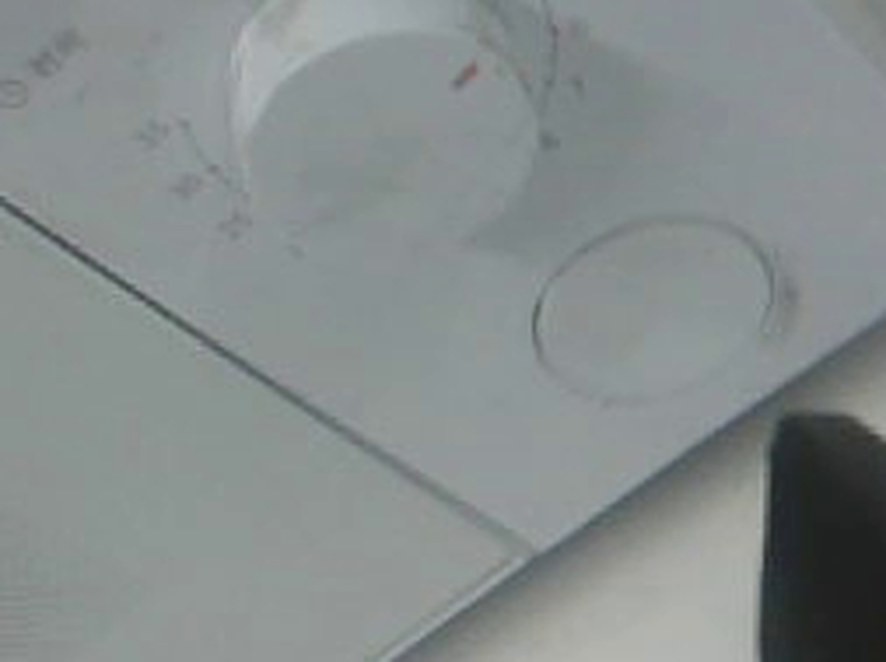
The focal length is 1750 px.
1. Tell me the width of the round button near [653, 309] in the real world. Answer in m. No need to be exact. Just the number.
0.03
2. what is distance of the round button near [653, 309] to the camera
Answer in m. No need to be exact. Just the number.
0.25
